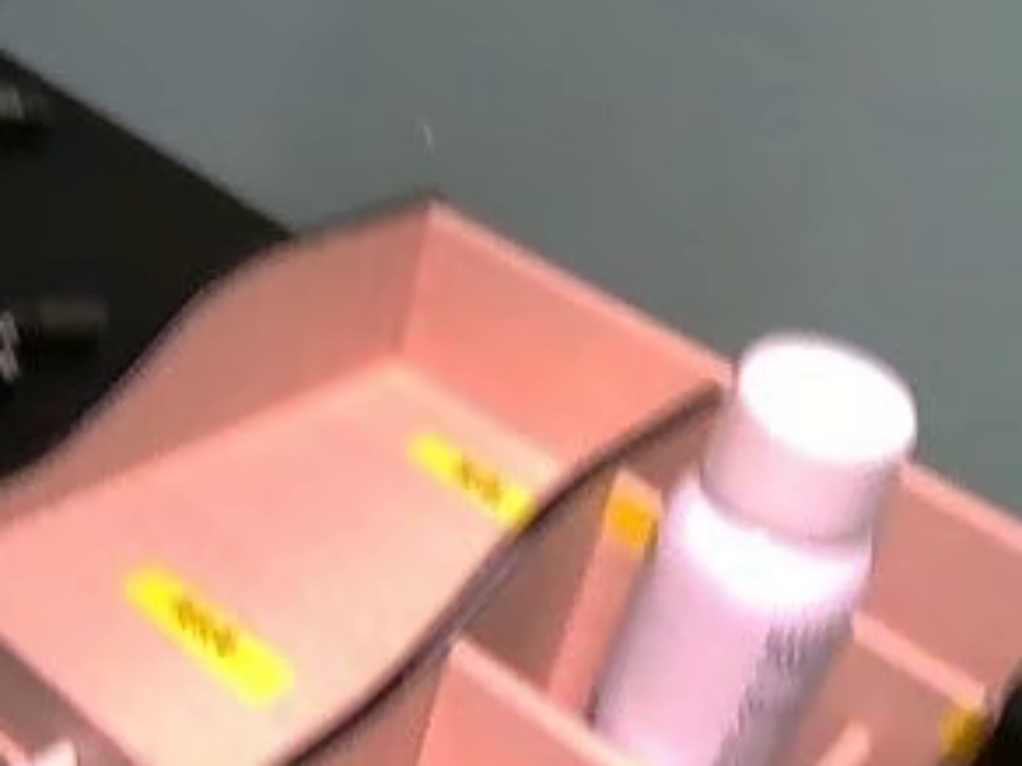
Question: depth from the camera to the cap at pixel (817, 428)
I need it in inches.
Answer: 9.8 in from the camera.

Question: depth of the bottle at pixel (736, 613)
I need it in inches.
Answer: 10.4 in from the camera.

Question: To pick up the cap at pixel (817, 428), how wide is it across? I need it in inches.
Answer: About 1.3 in, judging by the image.

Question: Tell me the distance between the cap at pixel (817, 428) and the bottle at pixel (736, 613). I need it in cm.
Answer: About 4.0 cm.

